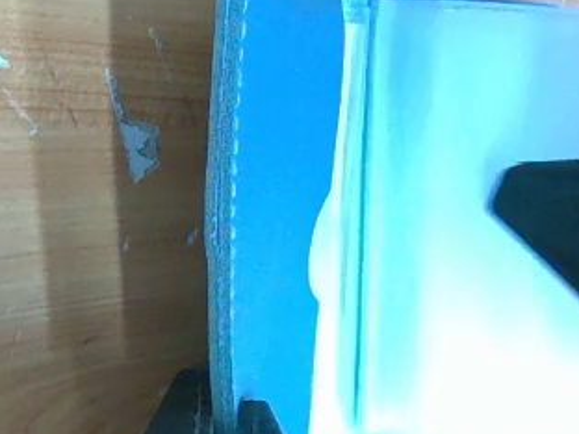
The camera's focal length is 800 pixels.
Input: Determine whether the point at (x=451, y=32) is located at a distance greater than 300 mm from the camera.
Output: no
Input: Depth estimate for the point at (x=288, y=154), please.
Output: 141 mm
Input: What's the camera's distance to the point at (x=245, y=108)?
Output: 117 mm
